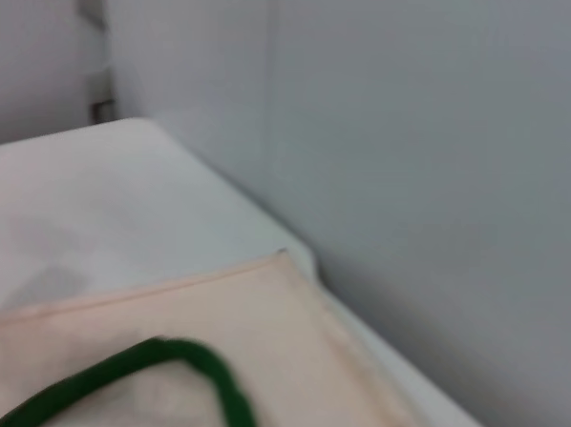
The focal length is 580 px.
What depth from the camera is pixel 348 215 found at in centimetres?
45.7

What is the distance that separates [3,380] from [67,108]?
0.48 m

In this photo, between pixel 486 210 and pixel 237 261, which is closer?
pixel 486 210

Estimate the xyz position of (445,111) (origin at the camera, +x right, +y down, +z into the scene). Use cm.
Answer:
(9.6, -6.1, 34.8)

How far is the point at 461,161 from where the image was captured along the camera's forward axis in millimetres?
349

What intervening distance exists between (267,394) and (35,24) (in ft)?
1.84

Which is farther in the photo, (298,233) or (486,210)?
(298,233)

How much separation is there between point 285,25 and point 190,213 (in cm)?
20.5

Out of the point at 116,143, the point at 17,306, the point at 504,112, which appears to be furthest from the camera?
the point at 116,143

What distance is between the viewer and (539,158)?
12.05 inches

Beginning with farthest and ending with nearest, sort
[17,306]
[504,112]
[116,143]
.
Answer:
[116,143] > [17,306] > [504,112]

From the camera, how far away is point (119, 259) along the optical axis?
1.622 ft

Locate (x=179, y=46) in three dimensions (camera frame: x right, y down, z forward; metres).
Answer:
(-0.114, -0.181, 0.626)

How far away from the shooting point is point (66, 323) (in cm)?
42.3

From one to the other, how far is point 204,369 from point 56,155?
1.294 feet

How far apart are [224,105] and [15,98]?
312mm

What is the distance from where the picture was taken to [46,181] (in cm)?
60.7

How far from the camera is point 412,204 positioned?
1.291 ft

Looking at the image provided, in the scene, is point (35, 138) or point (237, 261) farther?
point (35, 138)

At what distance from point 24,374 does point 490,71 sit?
0.34m

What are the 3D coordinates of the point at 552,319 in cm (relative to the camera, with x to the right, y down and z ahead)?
(15.1, 6.0, 32.9)

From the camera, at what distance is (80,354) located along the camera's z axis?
0.39m

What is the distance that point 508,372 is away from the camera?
0.36 meters
